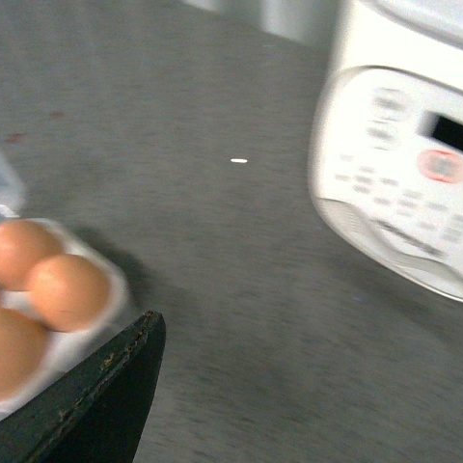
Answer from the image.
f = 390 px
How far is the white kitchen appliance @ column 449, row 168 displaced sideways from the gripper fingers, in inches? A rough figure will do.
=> right by 3 in
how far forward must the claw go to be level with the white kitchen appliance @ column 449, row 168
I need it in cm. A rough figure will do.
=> 10 cm
